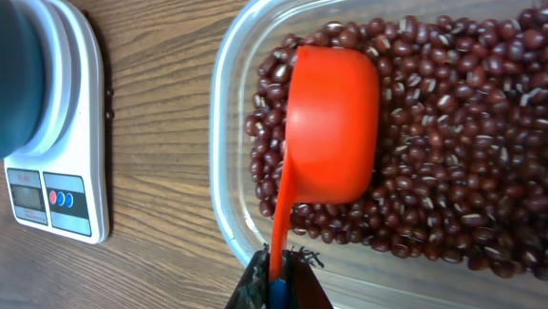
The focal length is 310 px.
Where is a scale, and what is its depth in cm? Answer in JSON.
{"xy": [54, 169], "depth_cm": 27.9}
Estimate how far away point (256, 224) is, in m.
0.130
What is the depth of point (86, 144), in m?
0.257
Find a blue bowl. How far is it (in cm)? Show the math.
Position in the image: (14, 57)
Endpoints: (14, 9), (14, 150)
Span in pixels = 150 - 9 = 141 px
True span: about 11.0 cm
Depth = focal length * true span / span in pixels = 310 * 11.0 / 141 = 24.2 cm
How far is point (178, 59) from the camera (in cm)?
23.4
